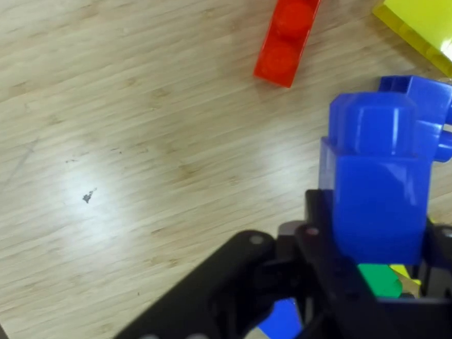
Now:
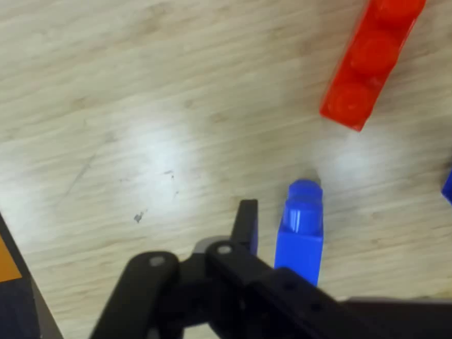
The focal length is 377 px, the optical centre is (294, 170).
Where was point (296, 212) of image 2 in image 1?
moved
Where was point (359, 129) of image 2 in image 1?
[289, 85]
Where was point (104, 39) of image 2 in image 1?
[43, 25]
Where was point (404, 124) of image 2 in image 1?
[326, 86]
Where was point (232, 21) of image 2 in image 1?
[167, 4]
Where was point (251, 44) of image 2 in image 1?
[186, 23]
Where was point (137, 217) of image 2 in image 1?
[86, 197]
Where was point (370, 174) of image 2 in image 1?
[302, 133]
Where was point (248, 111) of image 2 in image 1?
[188, 85]
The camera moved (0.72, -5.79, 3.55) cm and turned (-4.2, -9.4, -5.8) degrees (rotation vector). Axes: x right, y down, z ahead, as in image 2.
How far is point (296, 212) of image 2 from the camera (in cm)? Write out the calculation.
Match in image 1: it moved, so can't triangulate
Depth ≈ 24.1 cm
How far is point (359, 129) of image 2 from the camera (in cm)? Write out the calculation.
Match in image 1: (289, 85)
Lens distortion: small
Without the rotation = (289, 85) rotated by (4.2, 9.4, 5.8) degrees = (362, 57)
Parallax in y = 57 − 129 = -72 px
Pixels from centre = 57 − 170 = -113 px
Depth = (focal length × move down − pixels from centre × move ahead) / parallax = (377 × (-5.79) − (-113) × 3.55) / (-72) = (-2182.83 − (-401.15)) / (-72) = -1781.68 / (-72) = 24.7 cm
